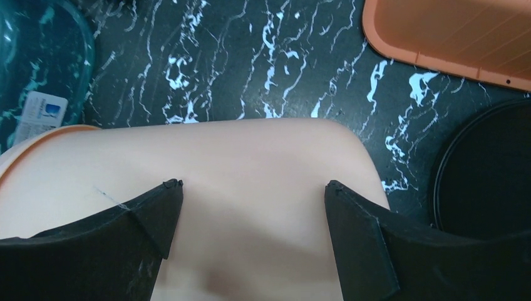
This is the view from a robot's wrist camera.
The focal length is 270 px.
Relative to the end effector, the white barcode sticker falls on the left.
The distance from the fingertips to the container @ (x=463, y=37) is 28.5 cm.
Looking down the gripper's axis, the fingertips are behind the white barcode sticker by 17.1 cm.
